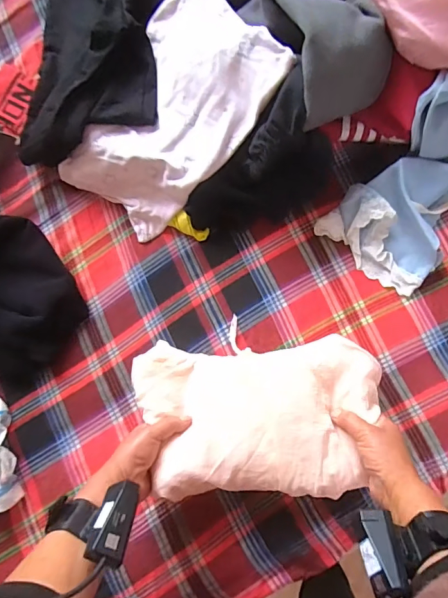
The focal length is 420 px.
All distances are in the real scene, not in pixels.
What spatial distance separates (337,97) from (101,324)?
1.390ft

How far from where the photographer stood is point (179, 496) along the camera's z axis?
1.534 ft

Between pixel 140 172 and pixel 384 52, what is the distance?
1.123 feet

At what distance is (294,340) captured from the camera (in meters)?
0.560

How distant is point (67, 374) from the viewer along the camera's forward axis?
0.583 meters

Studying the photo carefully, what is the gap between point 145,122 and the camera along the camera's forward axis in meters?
0.565

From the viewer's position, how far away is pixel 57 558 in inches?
14.03

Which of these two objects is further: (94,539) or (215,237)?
(215,237)

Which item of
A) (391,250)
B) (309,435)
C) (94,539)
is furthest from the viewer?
(391,250)

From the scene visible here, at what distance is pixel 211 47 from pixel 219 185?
164 millimetres

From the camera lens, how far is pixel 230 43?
0.522m

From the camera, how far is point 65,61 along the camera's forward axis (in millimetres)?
649

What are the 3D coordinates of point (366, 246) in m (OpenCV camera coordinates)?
(0.195, -0.072, 0.571)

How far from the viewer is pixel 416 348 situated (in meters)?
0.544

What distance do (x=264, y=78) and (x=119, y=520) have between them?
1.678 feet

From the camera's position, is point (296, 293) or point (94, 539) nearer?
point (94, 539)

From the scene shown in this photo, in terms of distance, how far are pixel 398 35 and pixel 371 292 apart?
311 millimetres

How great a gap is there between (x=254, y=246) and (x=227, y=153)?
0.129 m

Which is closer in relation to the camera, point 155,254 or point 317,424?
point 317,424

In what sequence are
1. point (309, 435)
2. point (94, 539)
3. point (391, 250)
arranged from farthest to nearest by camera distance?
point (391, 250) > point (309, 435) > point (94, 539)

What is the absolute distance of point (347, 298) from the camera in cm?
56.6

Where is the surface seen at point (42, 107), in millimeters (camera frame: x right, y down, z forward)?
(-250, -263, 597)

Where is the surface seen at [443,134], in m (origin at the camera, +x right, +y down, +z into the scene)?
(0.276, -0.207, 0.528)
